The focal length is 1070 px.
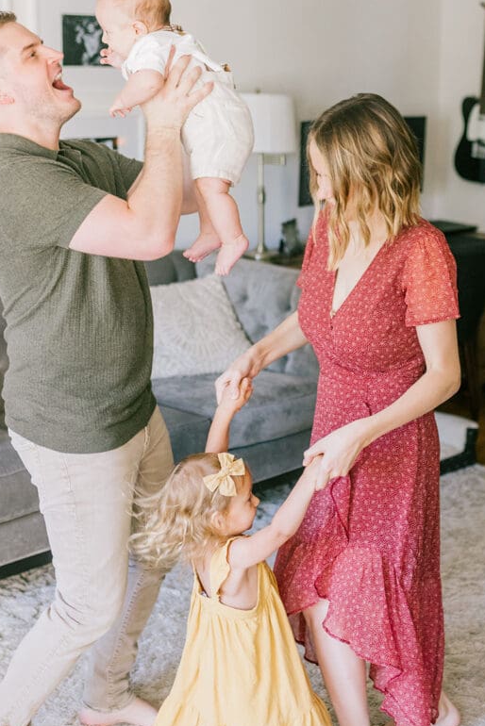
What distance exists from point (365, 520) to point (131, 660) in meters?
0.65

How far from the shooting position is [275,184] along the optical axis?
4834 millimetres

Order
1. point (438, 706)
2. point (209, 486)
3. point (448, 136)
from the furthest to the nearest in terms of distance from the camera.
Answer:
point (448, 136) → point (438, 706) → point (209, 486)

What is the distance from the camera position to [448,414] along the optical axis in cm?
453

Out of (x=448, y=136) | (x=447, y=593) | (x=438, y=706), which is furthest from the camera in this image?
(x=448, y=136)

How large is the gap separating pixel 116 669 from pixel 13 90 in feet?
4.18

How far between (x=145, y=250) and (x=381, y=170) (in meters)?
0.50

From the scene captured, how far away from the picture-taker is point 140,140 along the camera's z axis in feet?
13.8

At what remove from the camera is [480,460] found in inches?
168

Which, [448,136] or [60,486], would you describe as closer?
[60,486]

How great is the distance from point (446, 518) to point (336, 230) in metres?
1.81

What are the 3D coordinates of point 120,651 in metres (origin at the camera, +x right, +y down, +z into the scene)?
(-0.27, 0.64, 2.35)

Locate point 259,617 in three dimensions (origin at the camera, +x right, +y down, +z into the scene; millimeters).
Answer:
(34, 497, 2080)

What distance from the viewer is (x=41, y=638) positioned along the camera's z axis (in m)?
2.08

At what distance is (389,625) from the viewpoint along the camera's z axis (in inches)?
84.5

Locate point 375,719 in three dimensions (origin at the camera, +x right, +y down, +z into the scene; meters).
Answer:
(0.31, 0.83, 2.48)

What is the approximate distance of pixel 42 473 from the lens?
2.01 metres

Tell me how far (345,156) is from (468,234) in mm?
3432

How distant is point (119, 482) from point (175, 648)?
0.91 metres

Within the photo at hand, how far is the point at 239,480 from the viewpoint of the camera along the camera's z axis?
6.59 feet

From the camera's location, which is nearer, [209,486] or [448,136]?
[209,486]

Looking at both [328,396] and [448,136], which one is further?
[448,136]

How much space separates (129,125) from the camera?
13.7ft
